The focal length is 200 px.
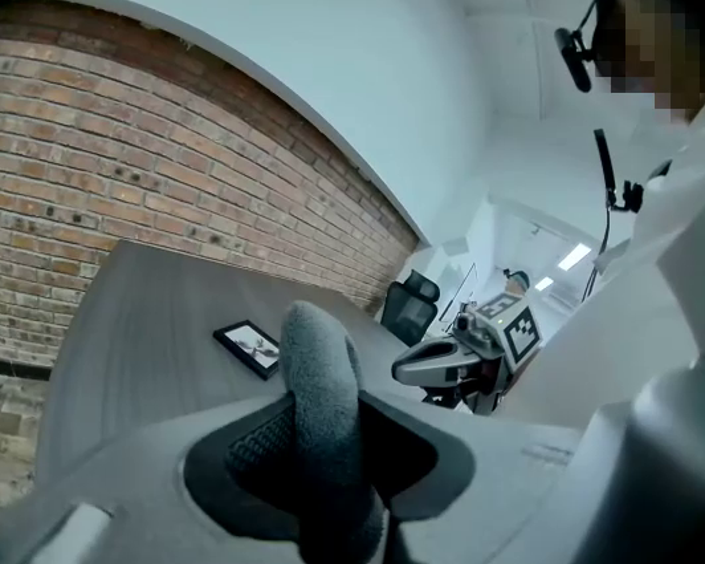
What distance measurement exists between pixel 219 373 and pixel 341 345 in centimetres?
31.4

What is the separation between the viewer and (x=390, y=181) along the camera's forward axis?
100.0 cm

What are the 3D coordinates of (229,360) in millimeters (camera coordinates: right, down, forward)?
(-233, 150, 327)

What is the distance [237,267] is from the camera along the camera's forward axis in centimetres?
79.2

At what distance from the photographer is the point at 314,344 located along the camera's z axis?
0.097 metres

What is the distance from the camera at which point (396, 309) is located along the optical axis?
1.478 metres

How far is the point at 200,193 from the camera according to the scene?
568 mm

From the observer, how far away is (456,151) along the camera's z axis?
4.306ft

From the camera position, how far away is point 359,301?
1.591 m

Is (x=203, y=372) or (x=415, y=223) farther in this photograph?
(x=415, y=223)

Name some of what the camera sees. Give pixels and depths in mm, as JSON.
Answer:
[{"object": "grey cloth", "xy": [321, 369], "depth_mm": 92}]

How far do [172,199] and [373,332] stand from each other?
3.209 feet

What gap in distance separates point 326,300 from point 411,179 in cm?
85.0

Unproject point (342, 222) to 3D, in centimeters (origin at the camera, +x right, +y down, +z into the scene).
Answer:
(-5.2, -33.1, 109.5)

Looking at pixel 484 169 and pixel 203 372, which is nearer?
pixel 203 372

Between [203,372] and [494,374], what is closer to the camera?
[494,374]

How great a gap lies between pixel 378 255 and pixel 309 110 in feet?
3.368

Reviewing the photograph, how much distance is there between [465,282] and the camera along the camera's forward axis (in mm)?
2660
